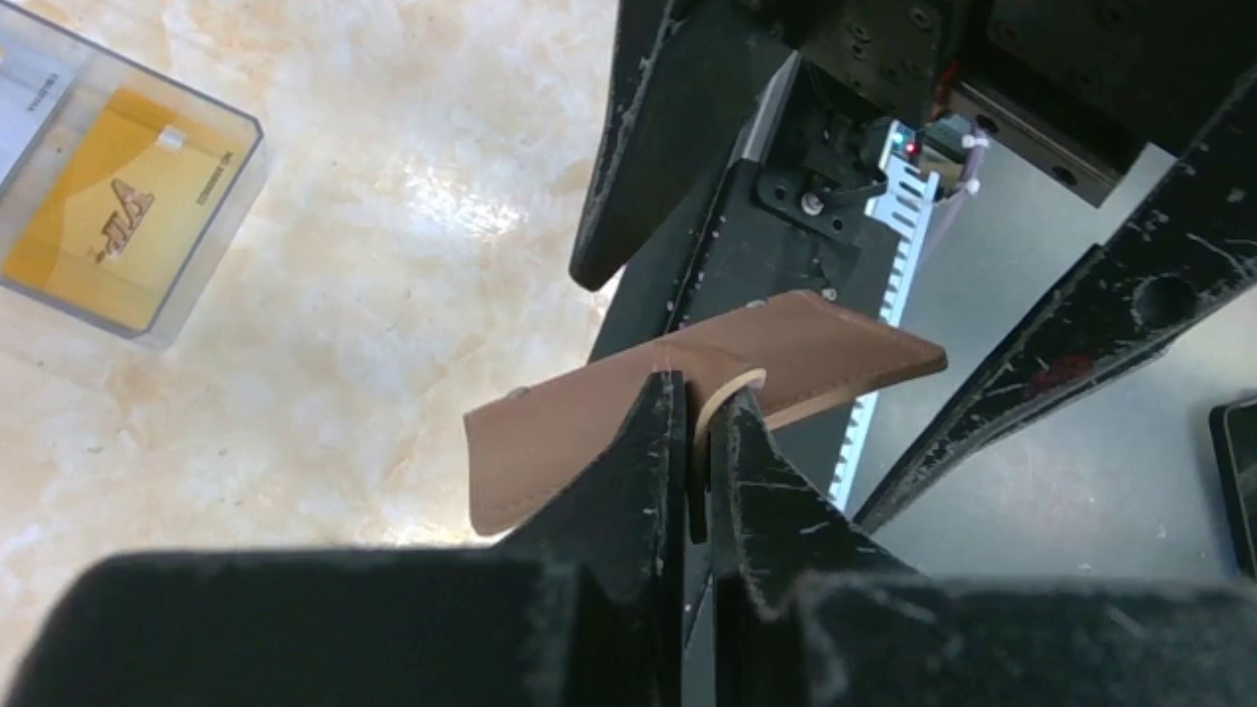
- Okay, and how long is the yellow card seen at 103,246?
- It comes to about 8.5 centimetres.
